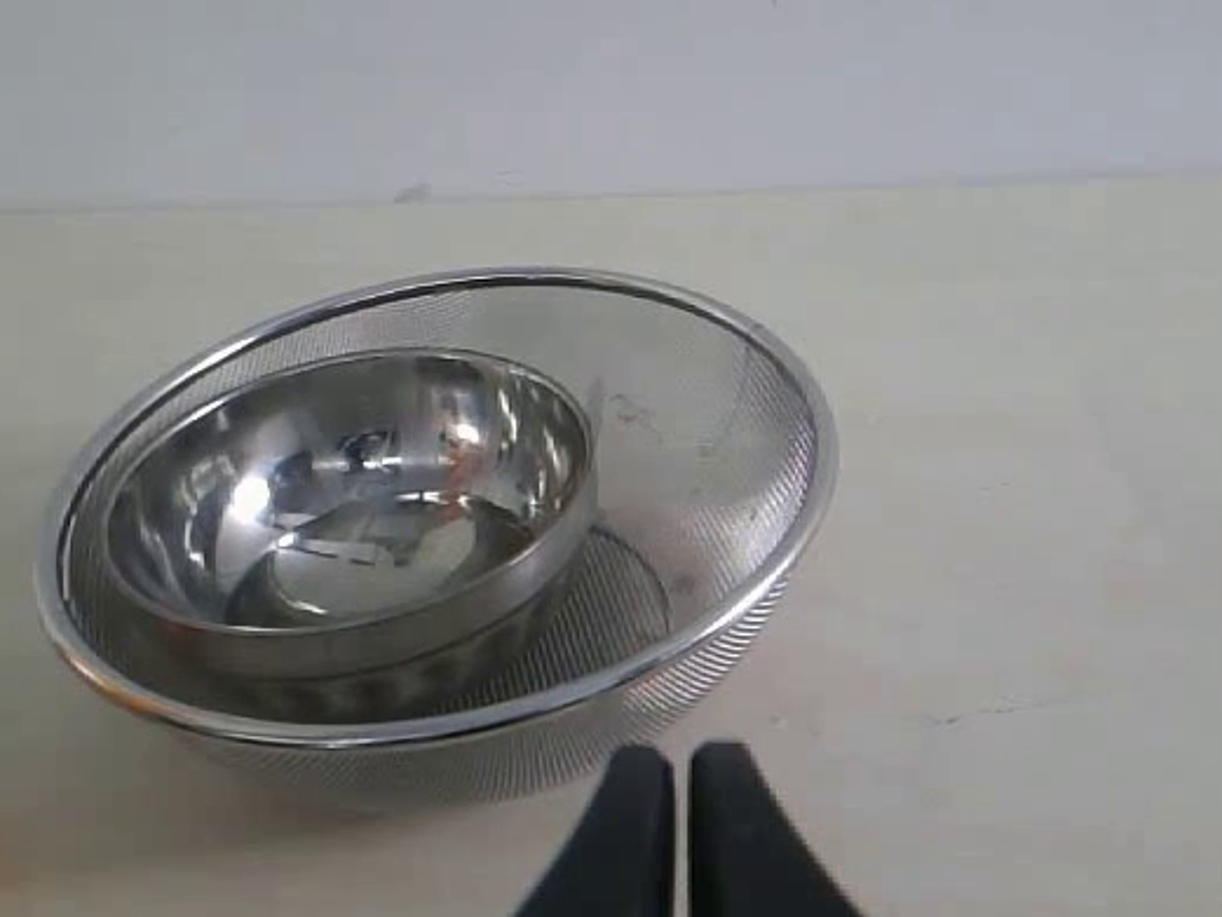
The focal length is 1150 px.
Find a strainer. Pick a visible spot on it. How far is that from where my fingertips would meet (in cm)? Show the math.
Where the fingertips would meet: at (689, 824), depth ≈ 12.0 cm
Strainer: at (718, 470), depth ≈ 34.7 cm
Forward = object depth − fingertip depth = 34.7 − 12.0 = 22.7 cm
Right of the fingertips ≈ 0.8 cm
Down from the fingertips ≈ -4.6 cm
Distance = √(forward² + right² + down²) = √(22.7² + 0.8² + (-4.6)²) = 23.2 cm
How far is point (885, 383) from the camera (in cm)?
43.7
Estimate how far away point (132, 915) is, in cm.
27.3
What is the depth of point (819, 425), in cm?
29.6
